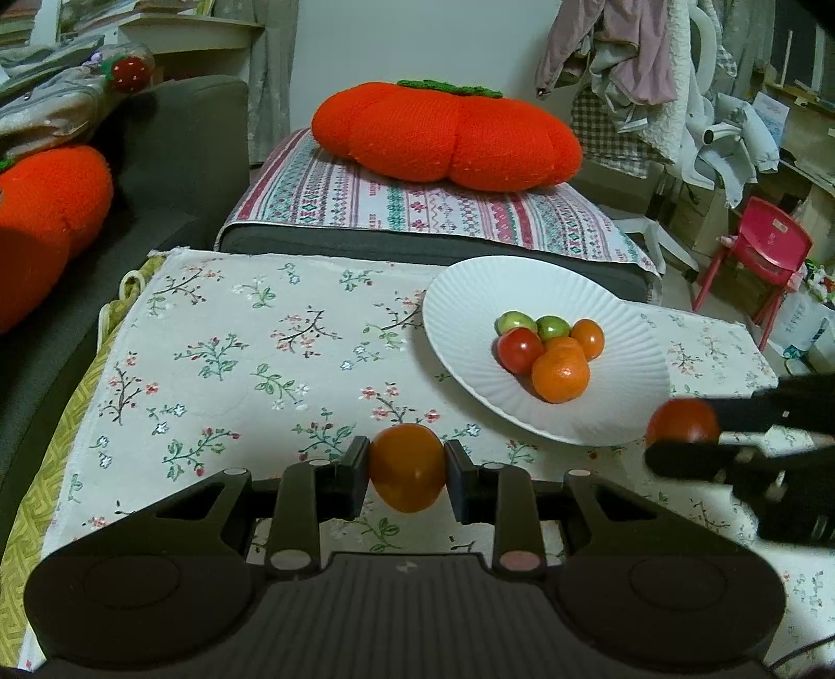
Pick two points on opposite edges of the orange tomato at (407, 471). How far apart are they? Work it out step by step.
True span ≈ 3.5 cm
Edge pixels: (407, 423), (407, 513)
Span in the image = 513 - 423 = 90 px
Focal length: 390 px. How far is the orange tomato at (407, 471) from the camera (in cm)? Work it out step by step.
Distance = focal length × true span / span in the image = 390 × 3.5 / 90 = 15.2 cm
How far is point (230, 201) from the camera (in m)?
0.49
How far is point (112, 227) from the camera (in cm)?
33.6
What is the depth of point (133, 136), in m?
0.34
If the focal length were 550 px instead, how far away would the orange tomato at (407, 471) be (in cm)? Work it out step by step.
Distance = focal length × true span / span in the image = 550 × 3.5 / 90 = 21.4 cm
